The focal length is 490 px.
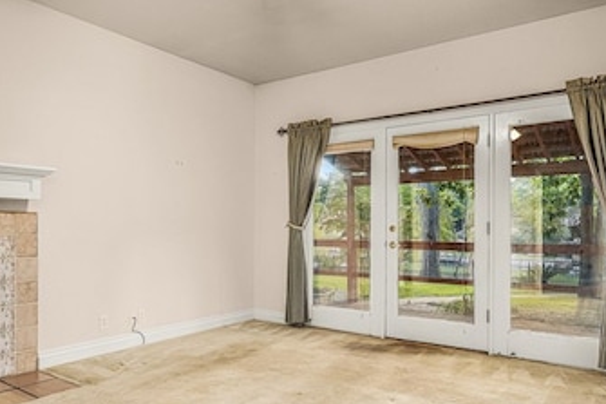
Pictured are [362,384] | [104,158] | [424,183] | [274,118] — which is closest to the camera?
[362,384]

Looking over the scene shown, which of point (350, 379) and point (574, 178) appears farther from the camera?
point (574, 178)

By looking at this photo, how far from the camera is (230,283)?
18.7 ft

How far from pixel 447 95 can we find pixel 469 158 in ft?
2.18

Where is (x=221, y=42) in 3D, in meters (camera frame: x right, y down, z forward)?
(-0.82, -1.54, 4.77)

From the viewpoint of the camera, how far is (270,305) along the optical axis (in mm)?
5937

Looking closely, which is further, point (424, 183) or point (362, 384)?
point (424, 183)

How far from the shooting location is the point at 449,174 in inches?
195

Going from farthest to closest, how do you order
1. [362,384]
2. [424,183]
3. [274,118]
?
[274,118] → [424,183] → [362,384]

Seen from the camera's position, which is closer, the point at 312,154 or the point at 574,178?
the point at 574,178

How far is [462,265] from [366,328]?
1219mm

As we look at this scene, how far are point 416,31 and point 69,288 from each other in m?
3.87

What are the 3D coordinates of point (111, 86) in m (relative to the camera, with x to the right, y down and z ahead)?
(-1.80, -1.07, 4.42)

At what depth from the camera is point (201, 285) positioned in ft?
17.4

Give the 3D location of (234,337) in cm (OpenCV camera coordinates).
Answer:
(-73, 142, 495)

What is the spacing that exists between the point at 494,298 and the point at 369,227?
1.41m

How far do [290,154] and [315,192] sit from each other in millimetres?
546

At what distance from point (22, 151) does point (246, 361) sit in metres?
2.53

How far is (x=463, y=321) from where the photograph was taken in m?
4.79

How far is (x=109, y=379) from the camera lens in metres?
3.50

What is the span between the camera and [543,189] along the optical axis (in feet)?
14.7

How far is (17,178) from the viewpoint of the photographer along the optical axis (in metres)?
3.49

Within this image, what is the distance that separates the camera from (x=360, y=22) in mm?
4414
